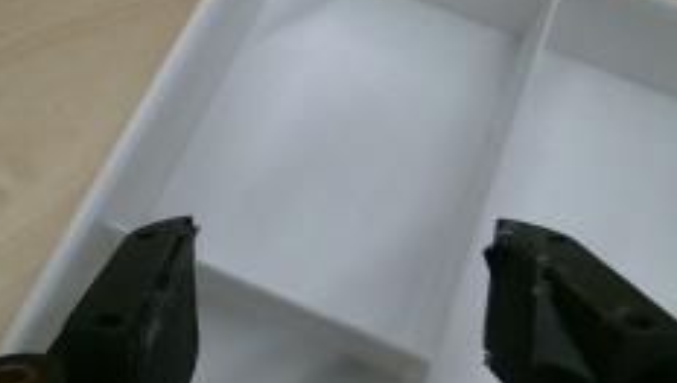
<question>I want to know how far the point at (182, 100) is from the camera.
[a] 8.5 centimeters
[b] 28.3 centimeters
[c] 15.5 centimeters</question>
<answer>[c] 15.5 centimeters</answer>
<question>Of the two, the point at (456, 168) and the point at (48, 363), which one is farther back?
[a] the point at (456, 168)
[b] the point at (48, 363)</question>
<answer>[a] the point at (456, 168)</answer>
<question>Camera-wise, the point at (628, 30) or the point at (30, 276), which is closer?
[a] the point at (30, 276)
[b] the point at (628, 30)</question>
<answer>[a] the point at (30, 276)</answer>
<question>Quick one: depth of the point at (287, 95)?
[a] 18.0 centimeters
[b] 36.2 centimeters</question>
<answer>[a] 18.0 centimeters</answer>
